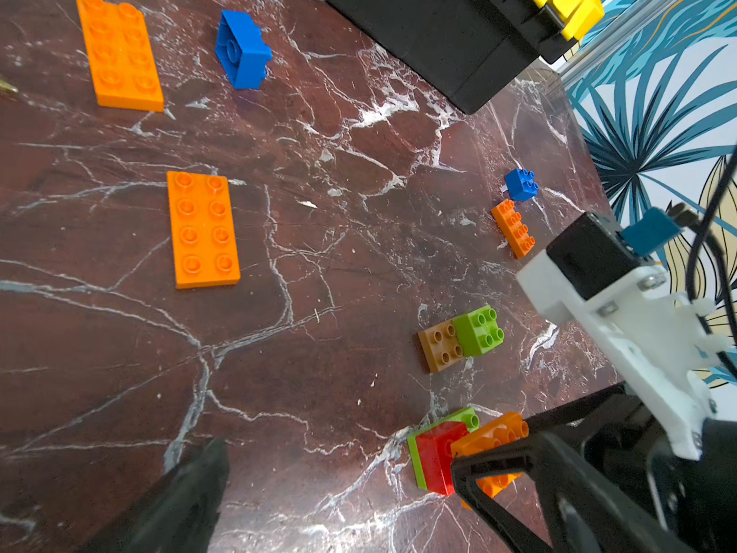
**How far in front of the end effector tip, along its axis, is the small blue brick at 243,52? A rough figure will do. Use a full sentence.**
The along-axis distance from the fingertips to the small blue brick at 243,52 works out to 19 cm.

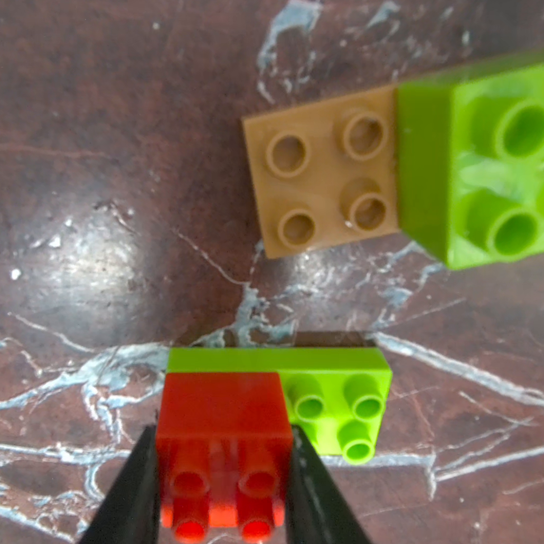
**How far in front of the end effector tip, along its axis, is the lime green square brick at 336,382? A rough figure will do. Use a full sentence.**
The along-axis distance from the fingertips to the lime green square brick at 336,382 works out to 1 cm.

